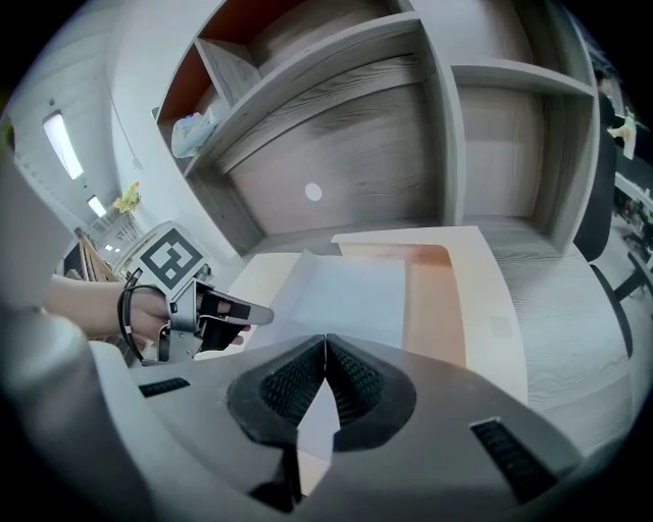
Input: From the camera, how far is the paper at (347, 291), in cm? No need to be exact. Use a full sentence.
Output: The z-distance from the camera to the paper at (347, 291) is 26 cm.
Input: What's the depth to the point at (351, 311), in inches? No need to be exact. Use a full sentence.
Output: The camera is separated from the point at (351, 311) by 9 in.
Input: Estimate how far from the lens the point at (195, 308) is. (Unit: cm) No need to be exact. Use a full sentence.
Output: The depth of the point at (195, 308) is 13 cm.
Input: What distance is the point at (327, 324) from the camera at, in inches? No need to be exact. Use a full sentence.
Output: The point at (327, 324) sits 9 in from the camera.
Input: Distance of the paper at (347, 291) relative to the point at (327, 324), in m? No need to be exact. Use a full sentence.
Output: The distance from the point at (327, 324) to the paper at (347, 291) is 0.07 m.
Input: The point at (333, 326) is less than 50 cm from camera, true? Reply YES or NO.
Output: YES
